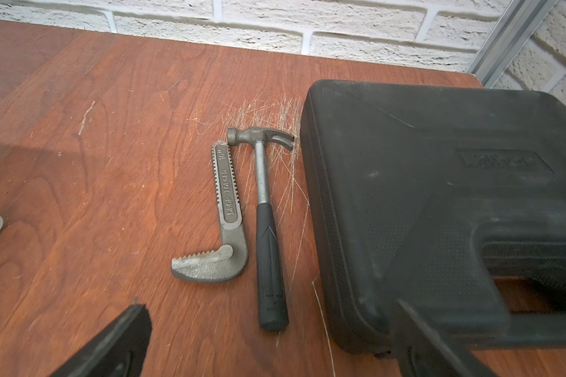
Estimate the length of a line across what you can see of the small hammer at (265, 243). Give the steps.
Real size ≈ 15.9 cm
Edge pixels: (260, 127), (270, 331)
Size in pixels = √((270 − 260)² + (331 − 127)²) = 204 px
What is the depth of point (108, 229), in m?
0.187
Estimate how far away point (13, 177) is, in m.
0.210
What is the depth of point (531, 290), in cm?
18.1
